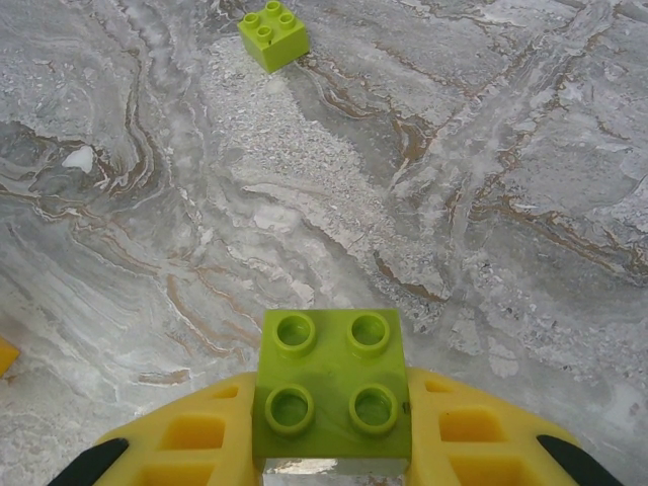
In this picture, how far from the camera is the surface at (18, 115)? I need it in metres. No need to be exact. Tell me briefly. Relative to the camera, the surface at (18, 115) sits at a depth of 0.26 meters.
Depth order question: does the surface at (38, 259) come after the surface at (377, 367) going away from the camera? Write 1 for yes and 0 for no. 1
the depth at the surface at (279, 219)? I need it in metres. No need to be exact. Tell me briefly. Looking through the camera, the surface at (279, 219) is about 0.21 meters away.
